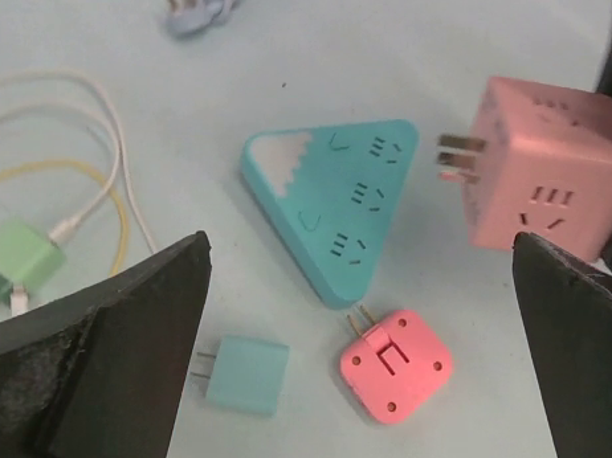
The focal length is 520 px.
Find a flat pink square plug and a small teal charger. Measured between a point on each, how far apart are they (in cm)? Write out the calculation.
Flat pink square plug: at (394, 366), depth ≈ 33.5 cm
Small teal charger: at (248, 376), depth ≈ 31.3 cm
Difference across the image ≈ 9.0 cm
Depth difference = 33.5 - 31.3 = 2.2 cm
Total distance = √(difference across the image² + depth difference²) = √(9.0² + 2.2²) = 9.3 cm
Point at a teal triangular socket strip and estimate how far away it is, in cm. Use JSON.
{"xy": [337, 195], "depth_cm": 36.3}
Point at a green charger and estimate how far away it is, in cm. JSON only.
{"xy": [7, 261], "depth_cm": 32.8}
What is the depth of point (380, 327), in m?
0.346
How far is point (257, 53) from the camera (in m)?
0.462
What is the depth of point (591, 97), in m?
0.233
